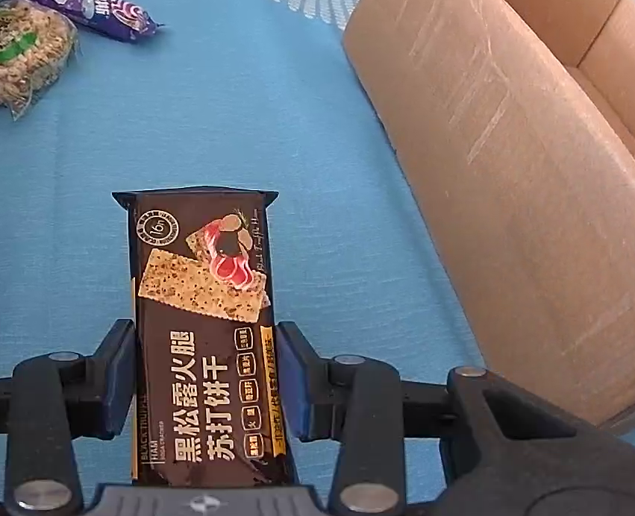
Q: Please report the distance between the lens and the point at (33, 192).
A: about 9.6 inches
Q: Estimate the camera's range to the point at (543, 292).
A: about 9.7 inches
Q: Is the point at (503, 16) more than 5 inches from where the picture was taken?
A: yes
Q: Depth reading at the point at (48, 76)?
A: about 11.0 inches
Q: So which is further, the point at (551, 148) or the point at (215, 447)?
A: the point at (551, 148)
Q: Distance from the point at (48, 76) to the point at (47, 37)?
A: about 1.0 inches
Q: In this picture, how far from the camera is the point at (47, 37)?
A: about 10.9 inches
